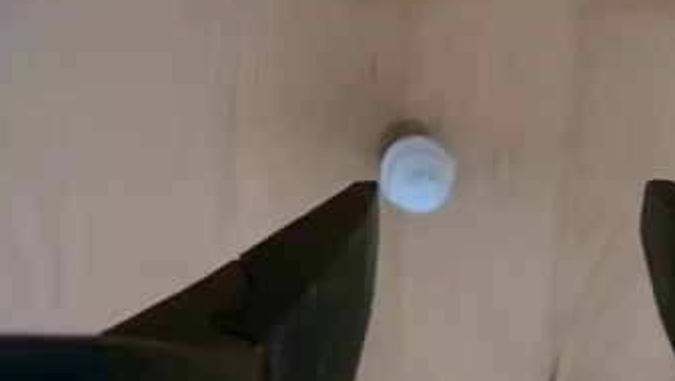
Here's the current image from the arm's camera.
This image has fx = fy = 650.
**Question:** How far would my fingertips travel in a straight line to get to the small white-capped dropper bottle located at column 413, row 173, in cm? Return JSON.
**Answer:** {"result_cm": 4.1}

